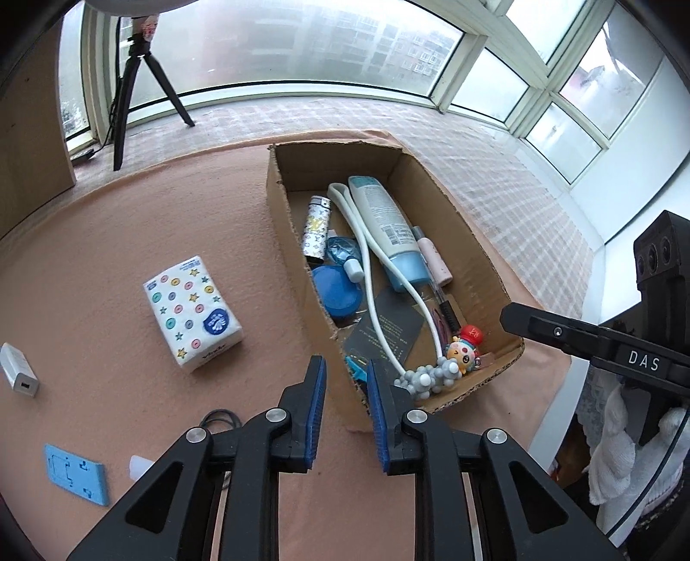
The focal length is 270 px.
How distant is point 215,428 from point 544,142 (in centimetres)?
158.6

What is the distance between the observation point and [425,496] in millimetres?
46

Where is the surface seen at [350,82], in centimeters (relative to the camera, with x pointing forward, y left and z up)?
(48.0, -1.2, 50.5)

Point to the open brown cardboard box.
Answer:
(283, 225)

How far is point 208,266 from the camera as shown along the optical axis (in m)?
0.204

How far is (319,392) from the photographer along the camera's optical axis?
0.298 ft

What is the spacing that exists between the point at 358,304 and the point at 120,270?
21.8 centimetres

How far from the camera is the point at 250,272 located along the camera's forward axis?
0.213m

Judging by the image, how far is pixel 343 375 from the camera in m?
0.142

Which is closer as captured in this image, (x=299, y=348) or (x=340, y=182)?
(x=299, y=348)

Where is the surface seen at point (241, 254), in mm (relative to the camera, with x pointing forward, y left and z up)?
(218, 91, 36)

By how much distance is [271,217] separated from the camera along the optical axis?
0.807 ft

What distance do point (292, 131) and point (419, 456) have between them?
42.1cm

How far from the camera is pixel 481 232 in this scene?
13.70 inches

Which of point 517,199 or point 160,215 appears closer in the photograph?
point 160,215

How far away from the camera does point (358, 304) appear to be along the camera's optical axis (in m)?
0.208

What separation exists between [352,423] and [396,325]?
0.094m

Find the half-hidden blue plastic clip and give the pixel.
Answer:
[357, 370]

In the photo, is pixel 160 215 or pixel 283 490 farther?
pixel 160 215
